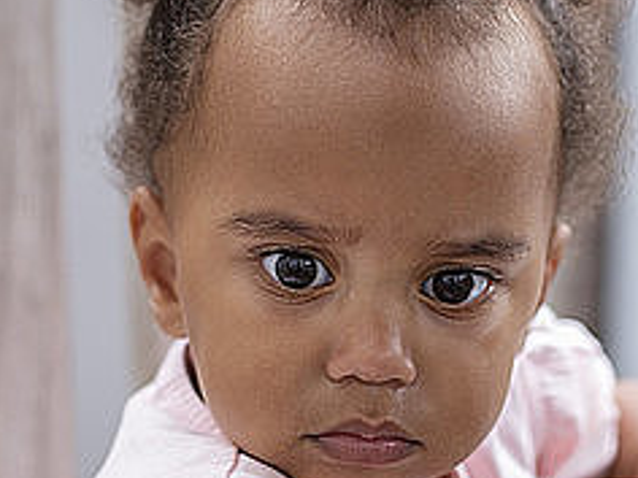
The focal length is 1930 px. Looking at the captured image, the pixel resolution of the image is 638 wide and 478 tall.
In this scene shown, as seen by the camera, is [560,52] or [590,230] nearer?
[560,52]

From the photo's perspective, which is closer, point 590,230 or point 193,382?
point 193,382

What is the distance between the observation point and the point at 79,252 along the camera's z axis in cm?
229

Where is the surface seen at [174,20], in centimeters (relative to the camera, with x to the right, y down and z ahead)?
(-6, -9, 82)

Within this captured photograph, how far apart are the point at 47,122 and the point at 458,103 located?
455 millimetres

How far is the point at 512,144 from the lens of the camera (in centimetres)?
74

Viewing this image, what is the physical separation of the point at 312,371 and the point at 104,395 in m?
1.62

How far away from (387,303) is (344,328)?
2 centimetres

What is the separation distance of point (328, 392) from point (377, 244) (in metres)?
0.06

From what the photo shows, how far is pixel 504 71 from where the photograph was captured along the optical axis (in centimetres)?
75

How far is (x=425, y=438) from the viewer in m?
0.75

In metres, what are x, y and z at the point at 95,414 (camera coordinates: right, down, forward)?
(-0.27, 0.21, 2.32)

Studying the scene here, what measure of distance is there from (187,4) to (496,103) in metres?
0.15

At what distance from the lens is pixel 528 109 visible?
76 cm

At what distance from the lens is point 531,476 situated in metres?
0.92

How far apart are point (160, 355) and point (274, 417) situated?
0.45 metres

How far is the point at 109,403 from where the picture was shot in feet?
7.65

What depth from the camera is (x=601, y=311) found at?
2332 mm

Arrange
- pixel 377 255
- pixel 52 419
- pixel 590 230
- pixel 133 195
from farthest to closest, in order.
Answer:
pixel 590 230 > pixel 52 419 > pixel 133 195 > pixel 377 255

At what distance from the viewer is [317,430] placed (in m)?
0.74

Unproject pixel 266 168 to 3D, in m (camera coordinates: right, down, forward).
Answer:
(-0.02, -0.03, 0.72)

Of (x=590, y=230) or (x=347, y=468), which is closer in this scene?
(x=347, y=468)

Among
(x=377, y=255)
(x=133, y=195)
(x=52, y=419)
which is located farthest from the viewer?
(x=52, y=419)
